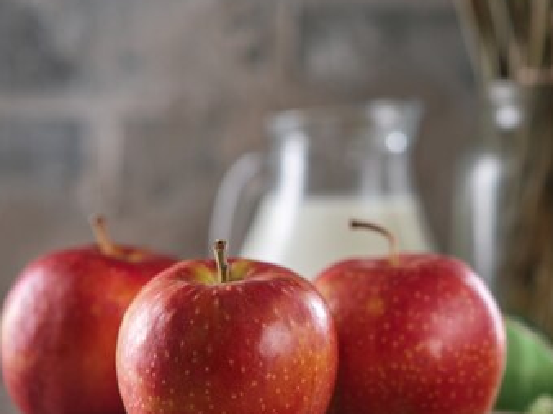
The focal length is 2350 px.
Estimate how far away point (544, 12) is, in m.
1.079
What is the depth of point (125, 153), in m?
1.327
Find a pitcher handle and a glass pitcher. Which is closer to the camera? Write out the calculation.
Pitcher handle: at (233, 198), depth ≈ 124.3 cm
Glass pitcher: at (324, 187), depth ≈ 110.2 cm
Comparison: 110.2 < 124.3
Answer: glass pitcher
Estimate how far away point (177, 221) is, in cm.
133.2
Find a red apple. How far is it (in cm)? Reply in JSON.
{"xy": [226, 369], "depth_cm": 77.3}
